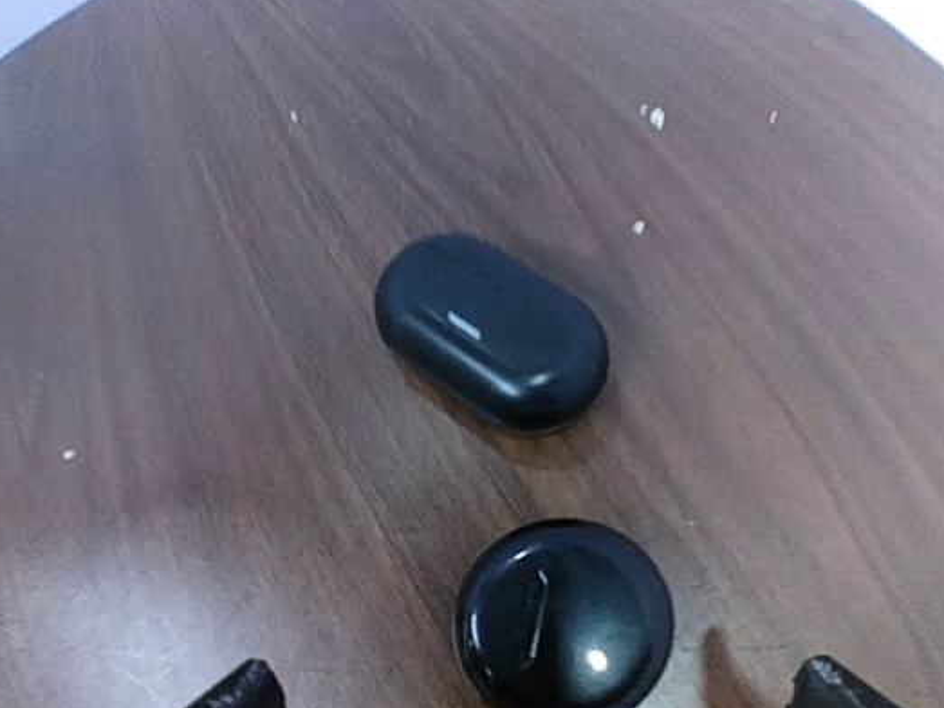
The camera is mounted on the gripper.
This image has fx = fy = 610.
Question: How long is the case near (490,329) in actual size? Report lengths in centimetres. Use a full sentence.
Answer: The real-world length of the case near (490,329) comes to approximately 6.4 centimetres.

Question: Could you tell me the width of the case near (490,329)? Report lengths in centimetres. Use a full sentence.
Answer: The true width of the case near (490,329) is 3.8 centimetres.

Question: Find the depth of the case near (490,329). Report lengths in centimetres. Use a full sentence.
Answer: The case near (490,329) appears at a camera distance of 14.8 centimetres.

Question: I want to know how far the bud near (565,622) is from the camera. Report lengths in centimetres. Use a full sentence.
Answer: The camera is separated from the bud near (565,622) by 12.1 centimetres.

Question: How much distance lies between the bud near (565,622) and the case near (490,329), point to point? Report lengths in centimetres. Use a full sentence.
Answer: In the real scene, the bud near (565,622) and the case near (490,329) are separated by 7.0 centimetres, point to point.

